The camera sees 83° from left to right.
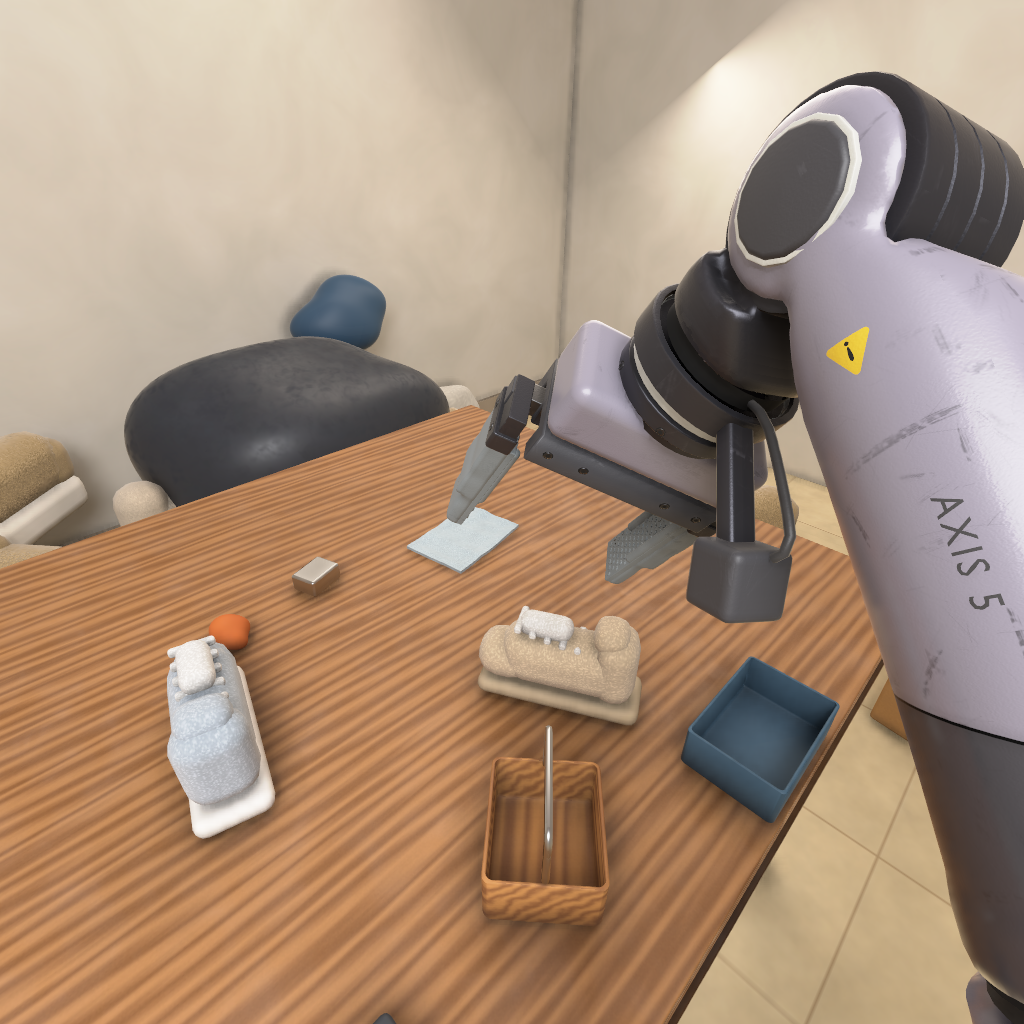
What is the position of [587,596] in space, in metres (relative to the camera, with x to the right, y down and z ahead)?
(0.097, 0.109, 0.745)

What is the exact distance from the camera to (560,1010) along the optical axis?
38.6cm

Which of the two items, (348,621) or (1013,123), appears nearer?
(348,621)

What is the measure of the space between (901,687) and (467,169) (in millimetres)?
2631

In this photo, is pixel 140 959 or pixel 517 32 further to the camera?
pixel 517 32

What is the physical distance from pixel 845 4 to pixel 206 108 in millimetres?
1988

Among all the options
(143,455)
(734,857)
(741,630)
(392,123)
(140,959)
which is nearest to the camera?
(140,959)

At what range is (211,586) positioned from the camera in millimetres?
753

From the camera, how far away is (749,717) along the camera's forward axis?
0.584 metres

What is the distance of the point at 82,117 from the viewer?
4.819 ft

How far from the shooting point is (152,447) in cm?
146.9

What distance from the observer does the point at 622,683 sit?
0.548 meters

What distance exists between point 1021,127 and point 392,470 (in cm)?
206.9

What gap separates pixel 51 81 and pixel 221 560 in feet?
4.785

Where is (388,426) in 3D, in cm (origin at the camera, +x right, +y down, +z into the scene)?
(-35.3, -24.4, 164.9)

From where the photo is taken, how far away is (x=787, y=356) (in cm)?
19.4

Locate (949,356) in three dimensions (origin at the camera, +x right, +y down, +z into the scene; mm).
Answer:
(98, -35, 130)

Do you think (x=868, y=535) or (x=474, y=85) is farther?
(x=474, y=85)

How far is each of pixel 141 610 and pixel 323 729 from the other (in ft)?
1.051

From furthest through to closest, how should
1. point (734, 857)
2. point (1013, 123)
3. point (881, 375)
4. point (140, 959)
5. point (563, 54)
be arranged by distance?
point (563, 54) > point (1013, 123) > point (734, 857) > point (140, 959) > point (881, 375)

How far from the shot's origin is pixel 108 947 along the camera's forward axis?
413 millimetres

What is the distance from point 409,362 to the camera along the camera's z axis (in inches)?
97.99

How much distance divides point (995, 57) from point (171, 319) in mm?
2533
